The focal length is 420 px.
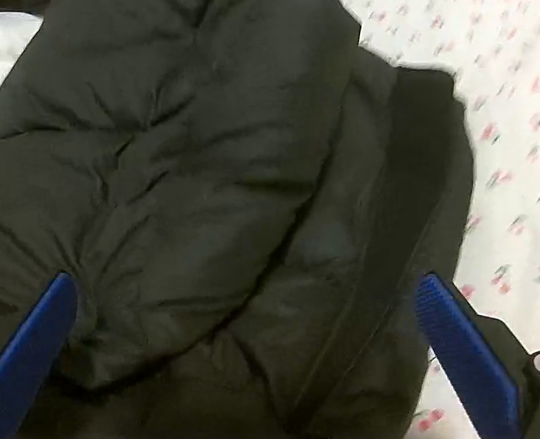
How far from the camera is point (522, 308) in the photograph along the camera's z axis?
8.50 inches

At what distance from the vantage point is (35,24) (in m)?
0.576

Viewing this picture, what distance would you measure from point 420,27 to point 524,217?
0.235 meters

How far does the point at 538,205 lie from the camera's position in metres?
0.246

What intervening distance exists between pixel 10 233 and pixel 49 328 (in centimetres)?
11.5

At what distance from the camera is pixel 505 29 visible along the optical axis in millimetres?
339

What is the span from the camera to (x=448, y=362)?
96 millimetres

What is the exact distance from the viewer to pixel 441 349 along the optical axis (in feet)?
0.329

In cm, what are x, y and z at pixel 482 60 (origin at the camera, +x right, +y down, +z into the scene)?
(19.9, -13.7, 32.8)

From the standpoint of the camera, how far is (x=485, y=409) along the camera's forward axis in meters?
0.075

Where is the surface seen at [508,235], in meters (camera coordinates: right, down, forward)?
(0.156, 0.015, 0.243)

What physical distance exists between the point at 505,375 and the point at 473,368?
0.040 feet

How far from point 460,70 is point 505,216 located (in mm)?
153

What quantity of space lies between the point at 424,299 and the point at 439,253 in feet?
0.312

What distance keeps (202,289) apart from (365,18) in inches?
14.44

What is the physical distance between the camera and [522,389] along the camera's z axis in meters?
0.068

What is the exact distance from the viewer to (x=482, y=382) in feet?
0.256

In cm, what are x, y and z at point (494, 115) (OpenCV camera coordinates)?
(18.3, -7.7, 29.6)
